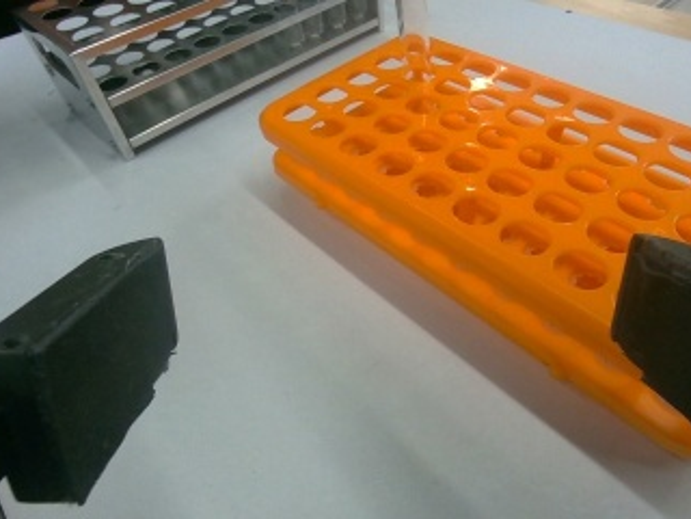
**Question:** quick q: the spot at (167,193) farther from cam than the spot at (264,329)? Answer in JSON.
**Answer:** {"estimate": true}

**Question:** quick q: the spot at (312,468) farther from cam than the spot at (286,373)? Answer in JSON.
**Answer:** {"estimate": false}

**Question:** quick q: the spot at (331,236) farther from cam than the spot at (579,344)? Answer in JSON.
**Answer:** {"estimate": true}

